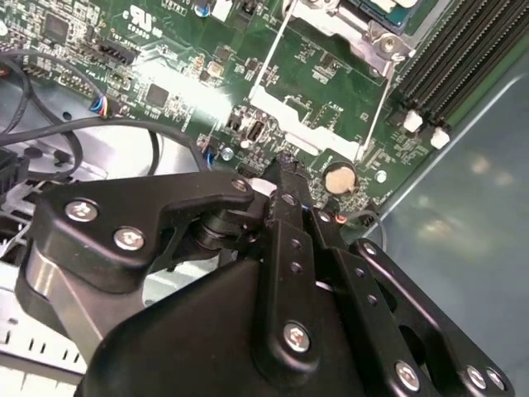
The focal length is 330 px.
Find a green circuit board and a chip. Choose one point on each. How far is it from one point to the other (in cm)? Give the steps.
Green circuit board: at (192, 74), depth: about 18.1 cm
Chip: at (157, 97), depth: about 18.8 cm
Difference in the image plane: about 2.4 cm
Depth difference = 18.8 - 18.1 = 0.7 cm
Distance = sqrt(difference in the image plane^2 + depth difference^2) = sqrt(2.4^2 + 0.7^2) = 2.5 cm
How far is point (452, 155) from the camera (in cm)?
19.2
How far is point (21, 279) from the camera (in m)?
0.075
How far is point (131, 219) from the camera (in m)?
0.075
